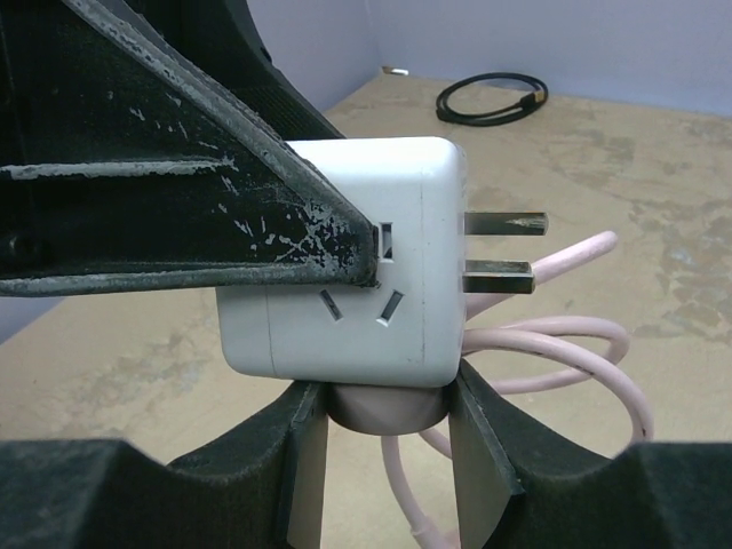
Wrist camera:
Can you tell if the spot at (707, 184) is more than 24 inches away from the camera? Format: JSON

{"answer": false}

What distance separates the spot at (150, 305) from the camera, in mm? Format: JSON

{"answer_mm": 523}

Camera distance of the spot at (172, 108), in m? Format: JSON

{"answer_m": 0.10}

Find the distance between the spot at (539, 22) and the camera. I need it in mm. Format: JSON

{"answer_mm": 638}

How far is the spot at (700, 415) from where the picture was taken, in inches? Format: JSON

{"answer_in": 12}

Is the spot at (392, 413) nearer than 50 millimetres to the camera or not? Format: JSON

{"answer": false}

